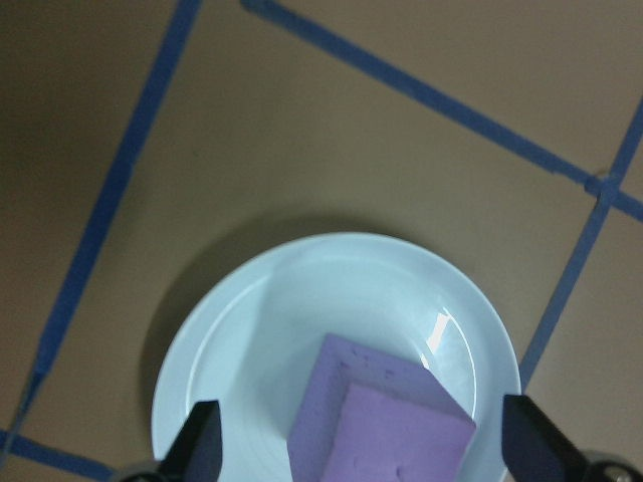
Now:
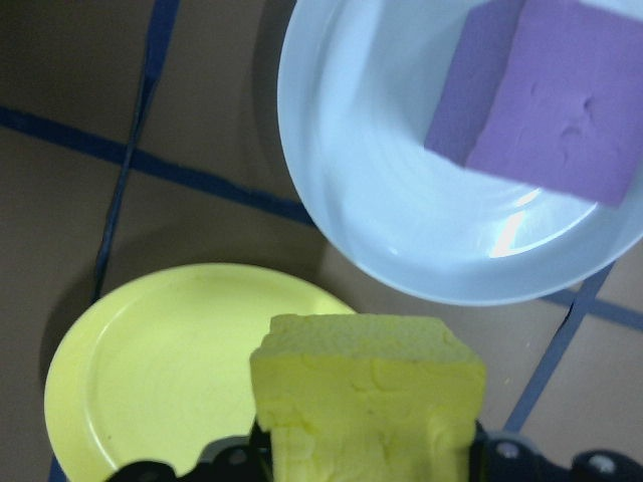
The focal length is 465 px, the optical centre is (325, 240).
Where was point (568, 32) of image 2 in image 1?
[379, 420]
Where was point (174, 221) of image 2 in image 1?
out of view
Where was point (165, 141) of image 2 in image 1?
[46, 428]
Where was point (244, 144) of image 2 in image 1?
[123, 432]
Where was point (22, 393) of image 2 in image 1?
out of view
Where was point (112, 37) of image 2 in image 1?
[6, 340]
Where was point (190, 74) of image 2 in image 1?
[77, 372]
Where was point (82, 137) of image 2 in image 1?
out of view
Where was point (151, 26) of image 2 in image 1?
[45, 332]
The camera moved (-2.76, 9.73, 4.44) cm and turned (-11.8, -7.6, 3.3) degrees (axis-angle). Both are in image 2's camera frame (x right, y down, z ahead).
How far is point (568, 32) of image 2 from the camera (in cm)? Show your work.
In image 1: (379, 420)
Lens distortion: small
Corrected for the turn = (379, 420) rotated by (11.8, 7.6, -3.3) degrees = (446, 315)
Shift in y = 315 − 32 = 283 px
Pixels from centre = 315 − 240 = 75 px
Depth = (focal length × move down − pixels from centre × move ahead) ÷ shift = (465 × 9.73 − 75 × 4.44) ÷ 283 = (4524.45 − 333) ÷ 283 = 4191.45 ÷ 283 = 14.8 cm
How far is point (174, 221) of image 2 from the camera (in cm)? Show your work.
In image 1: out of view, so can't triangulate
Estimated depth ≈ 23.0 cm
